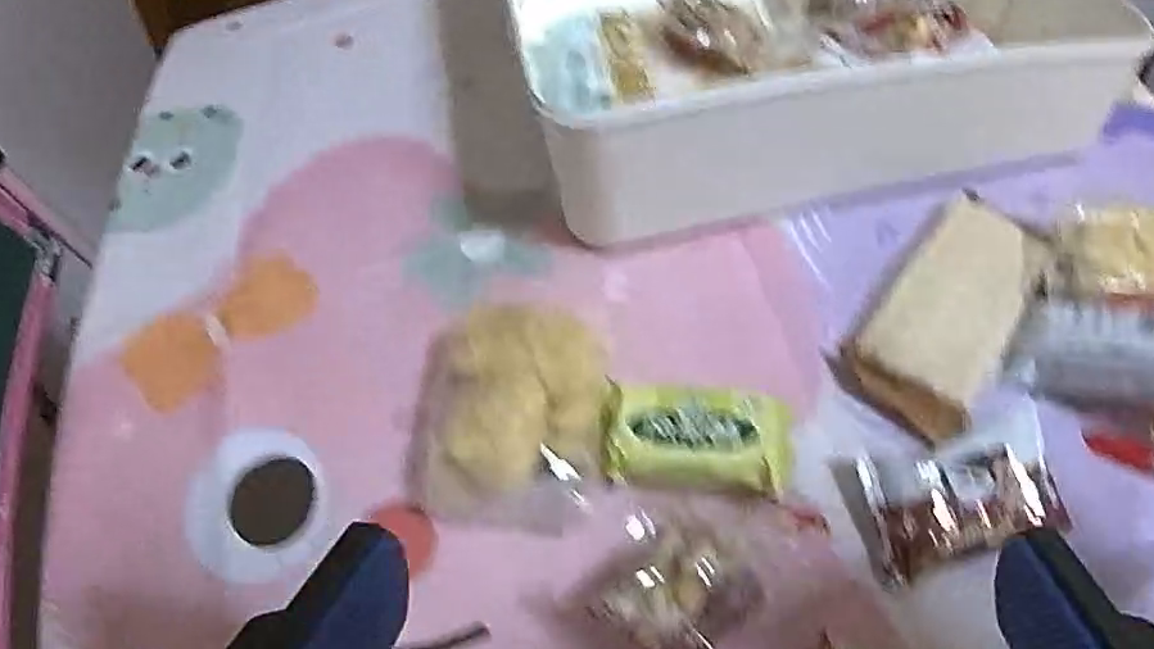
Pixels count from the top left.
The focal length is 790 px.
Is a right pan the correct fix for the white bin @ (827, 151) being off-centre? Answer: yes
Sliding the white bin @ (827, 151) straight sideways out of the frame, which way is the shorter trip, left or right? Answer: right
